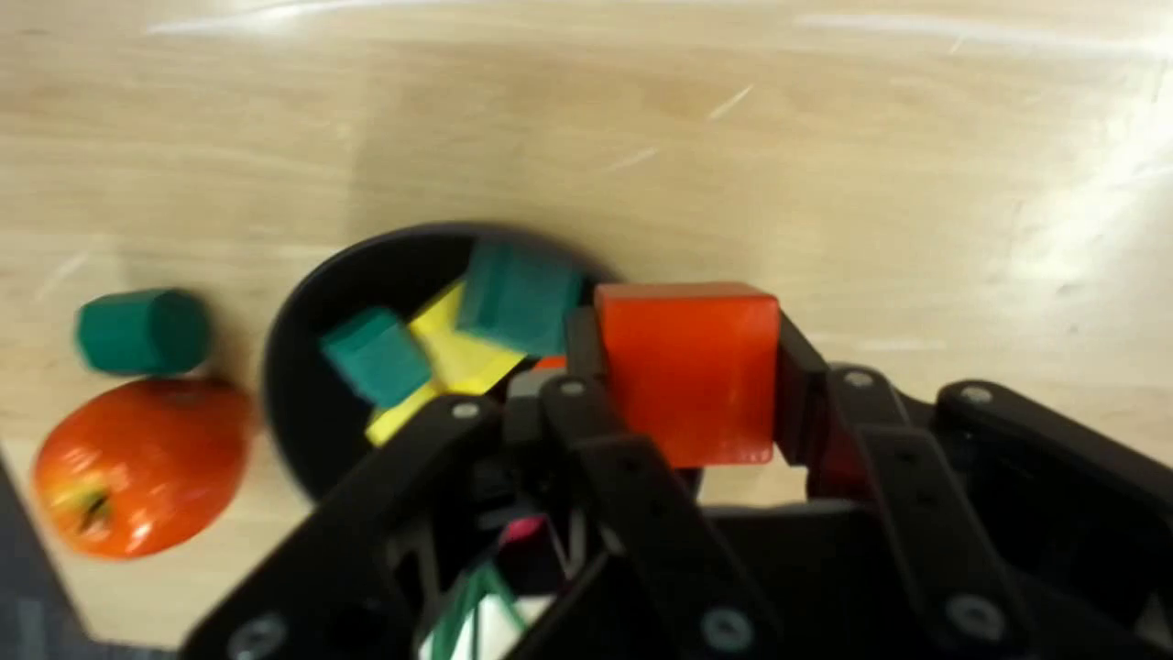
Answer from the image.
How much is the width of the green block at (372, 351)? Give it in centimetres. Round it. Number only.
3
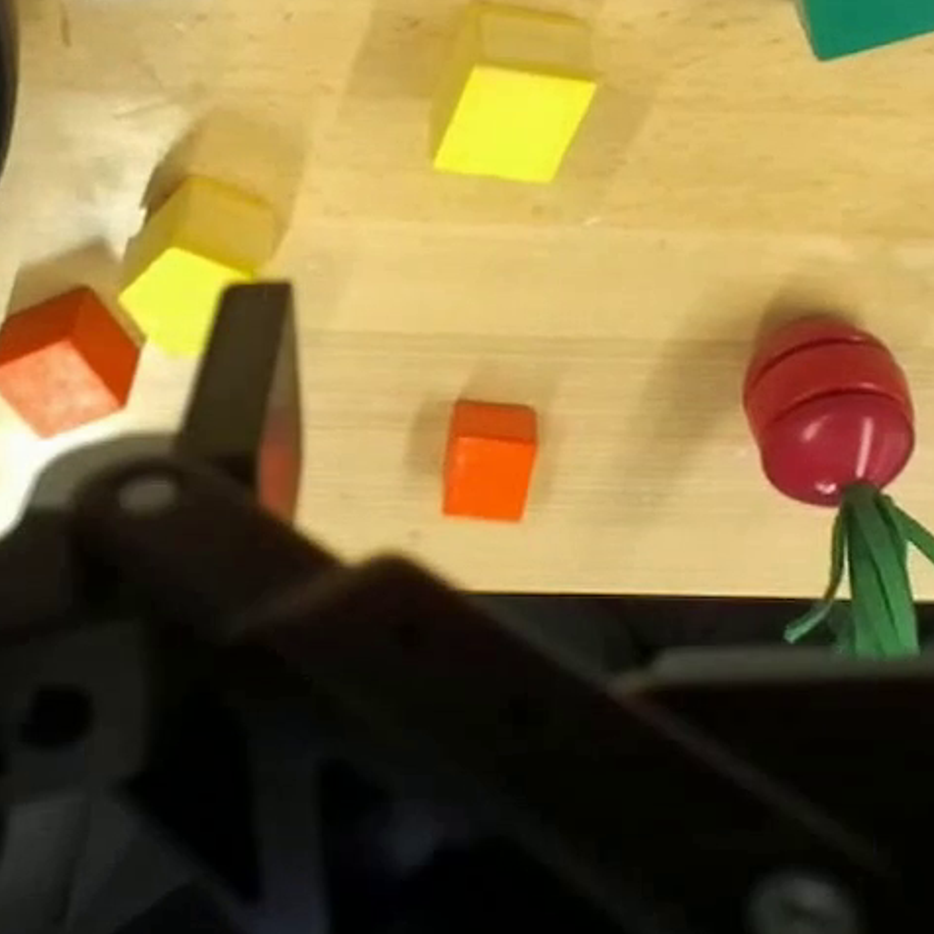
How much is the width of the yellow block at (518, 85)? Give it in centimetres. Round it. Number only.
4
